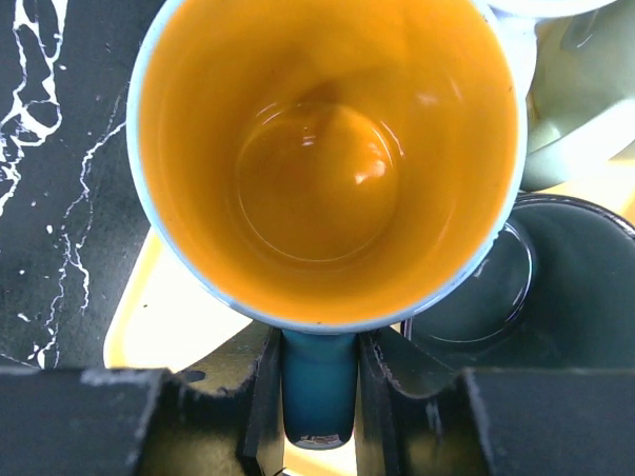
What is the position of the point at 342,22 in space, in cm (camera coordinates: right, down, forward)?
(0.6, -5.5, 10.5)

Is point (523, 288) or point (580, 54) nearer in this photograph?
point (580, 54)

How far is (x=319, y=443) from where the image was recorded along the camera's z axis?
0.120 m

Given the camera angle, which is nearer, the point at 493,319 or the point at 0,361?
the point at 493,319

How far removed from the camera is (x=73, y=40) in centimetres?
20.6

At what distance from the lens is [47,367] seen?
9.19 inches

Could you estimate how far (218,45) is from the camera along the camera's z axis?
10.1 cm

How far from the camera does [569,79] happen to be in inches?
6.42

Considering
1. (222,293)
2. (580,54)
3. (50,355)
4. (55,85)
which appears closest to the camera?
(222,293)

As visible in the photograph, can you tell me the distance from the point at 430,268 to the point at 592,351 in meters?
0.106

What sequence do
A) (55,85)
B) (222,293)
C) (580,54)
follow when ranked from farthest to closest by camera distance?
(55,85)
(580,54)
(222,293)

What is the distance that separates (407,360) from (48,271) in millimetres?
217

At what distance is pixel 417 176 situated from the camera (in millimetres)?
131

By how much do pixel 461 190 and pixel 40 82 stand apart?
216 millimetres

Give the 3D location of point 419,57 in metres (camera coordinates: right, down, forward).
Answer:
(0.026, -0.046, 0.105)

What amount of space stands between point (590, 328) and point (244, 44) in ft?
0.538

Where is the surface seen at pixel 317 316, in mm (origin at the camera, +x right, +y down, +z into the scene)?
(0, 18, 93)

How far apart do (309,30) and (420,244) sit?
65mm

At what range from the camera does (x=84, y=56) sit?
0.680ft

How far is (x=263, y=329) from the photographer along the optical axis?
0.347 feet

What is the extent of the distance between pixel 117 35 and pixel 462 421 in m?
0.234

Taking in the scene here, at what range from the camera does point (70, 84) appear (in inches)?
8.25
